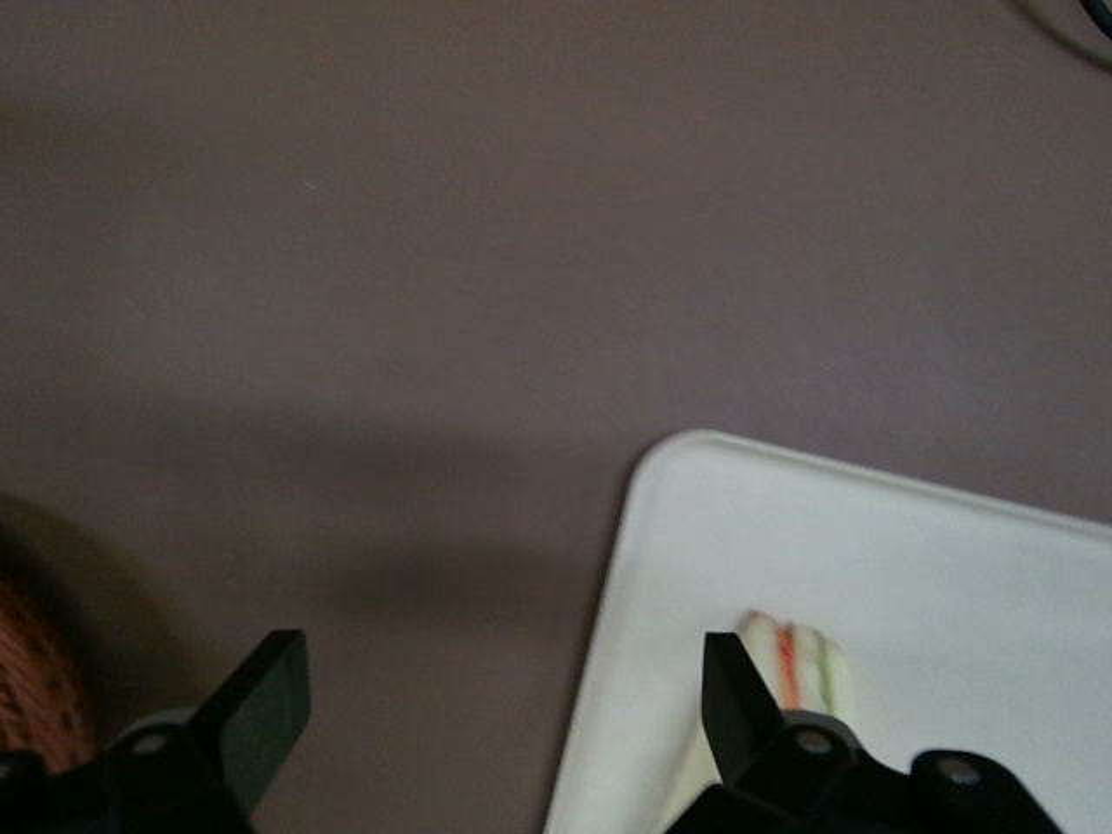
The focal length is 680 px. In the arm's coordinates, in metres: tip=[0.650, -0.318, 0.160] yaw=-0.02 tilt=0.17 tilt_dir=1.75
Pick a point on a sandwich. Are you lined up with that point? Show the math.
Sandwich: at (803, 664)
Spot straight below the gripper: (545, 535)
Gap right in the picture: about 0.120 m
Gap up in the picture: about -0.061 m
Picture right, in the arm's axes = (cos(yaw), sin(yaw)) = (cos(-0.02), sin(-0.02)) = (1.000, -0.020)
Picture up, in the arm's axes = (-sin(yaw), cos(yaw)) = (0.020, 1.000)
Move = gap right * picture right + gap up * picture up = 0.120 * (1.000, -0.020) + (-0.061) * (0.020, 1.000) = (0.119, -0.063) m
Target = tip + move = (0.650, -0.318) + (0.119, -0.063) = (0.769, -0.381) m
Distance to move = sqrt(0.119^2 + (-0.063)^2) = 0.135 m
Lined up (within 0.02 m)? 0.135 >= 0.02, so no
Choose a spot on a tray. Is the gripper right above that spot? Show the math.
Tray: at (904, 539)
Spot straight below the gripper: (545, 535)
Gap right in the picture: about 0.168 m
Gap up in the picture: about -0.003 m
Picture right, in the arm's axes = (cos(yaw), sin(yaw)) = (cos(-0.02), sin(-0.02)) = (1.000, -0.020)
Picture up, in the arm's axes = (-sin(yaw), cos(yaw)) = (0.020, 1.000)
Move = gap right * picture right + gap up * picture up = 0.168 * (1.000, -0.020) + (-0.003) * (0.020, 1.000) = (0.168, -0.006) m
Target = tip + move = (0.650, -0.318) + (0.168, -0.006) = (0.818, -0.324) m
Distance to move = sqrt(0.168^2 + (-0.006)^2) = 0.168 m
Lined up (within 0.02 m)? 0.168 >= 0.02, so no
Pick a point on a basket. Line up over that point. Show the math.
Basket: at (33, 668)
Spot straight below the gripper: (545, 535)
Gap right in the picture: about -0.210 m
Gap up in the picture: about -0.046 m
Picture right, in the arm's axes = (cos(yaw), sin(yaw)) = (cos(-0.02), sin(-0.02)) = (1.000, -0.020)
Picture up, in the arm's axes = (-sin(yaw), cos(yaw)) = (0.020, 1.000)
Move = gap right * picture right + gap up * picture up = -0.210 * (1.000, -0.020) + (-0.046) * (0.020, 1.000) = (-0.211, -0.042) m
Target = tip + move = (0.650, -0.318) + (-0.211, -0.042) = (0.439, -0.360) m
Distance to move = sqrt((-0.211)^2 + (-0.042)^2) = 0.215 m
Lined up to begin with (within 0.02 m)? 0.215 >= 0.02, so no
